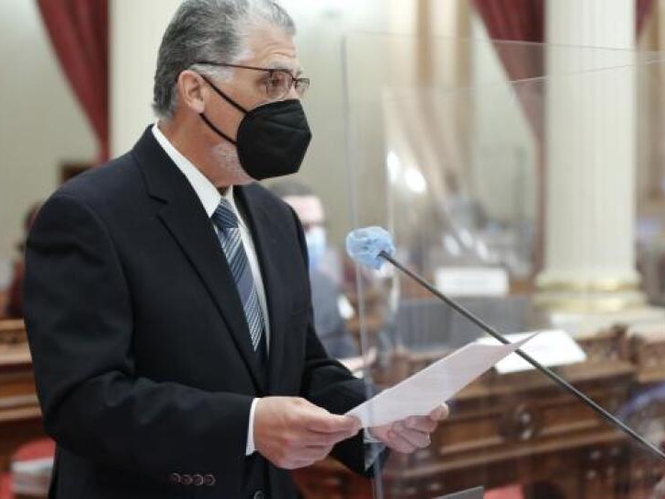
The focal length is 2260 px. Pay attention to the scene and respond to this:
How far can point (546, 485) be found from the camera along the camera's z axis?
22.1 ft

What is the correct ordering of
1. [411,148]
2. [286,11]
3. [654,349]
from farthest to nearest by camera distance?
1. [411,148]
2. [654,349]
3. [286,11]

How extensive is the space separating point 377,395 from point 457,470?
3.90 metres

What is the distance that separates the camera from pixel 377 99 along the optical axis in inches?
255

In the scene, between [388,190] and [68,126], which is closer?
[388,190]

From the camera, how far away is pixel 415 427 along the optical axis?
363 centimetres

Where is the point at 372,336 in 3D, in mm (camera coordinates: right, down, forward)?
(170, 372, 9643)

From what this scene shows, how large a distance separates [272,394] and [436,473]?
321cm

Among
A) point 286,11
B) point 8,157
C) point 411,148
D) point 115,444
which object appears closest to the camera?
point 115,444

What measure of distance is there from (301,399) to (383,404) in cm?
12

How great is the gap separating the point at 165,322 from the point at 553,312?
7.09 meters

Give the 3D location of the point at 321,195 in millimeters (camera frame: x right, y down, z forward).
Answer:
(-131, -671, 28000)

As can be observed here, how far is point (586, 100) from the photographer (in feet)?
18.6

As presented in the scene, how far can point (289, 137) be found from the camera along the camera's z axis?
12.1 feet

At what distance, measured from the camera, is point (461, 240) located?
15.3 m

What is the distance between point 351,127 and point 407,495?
50.3 inches

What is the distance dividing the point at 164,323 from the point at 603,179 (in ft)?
16.1

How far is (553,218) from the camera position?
9.81 m

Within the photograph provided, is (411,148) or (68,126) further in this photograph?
(68,126)

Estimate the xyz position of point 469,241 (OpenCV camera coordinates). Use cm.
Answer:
(94, -6, 1552)

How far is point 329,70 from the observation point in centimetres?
2908

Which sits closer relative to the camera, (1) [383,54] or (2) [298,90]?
(2) [298,90]

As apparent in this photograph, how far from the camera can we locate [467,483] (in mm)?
6896
